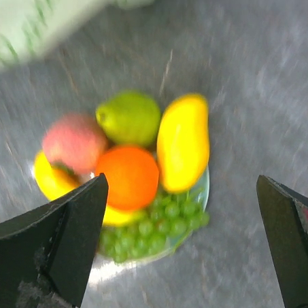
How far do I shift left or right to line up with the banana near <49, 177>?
Should be 0.162 m to the left.
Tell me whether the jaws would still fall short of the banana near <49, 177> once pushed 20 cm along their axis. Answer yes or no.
no
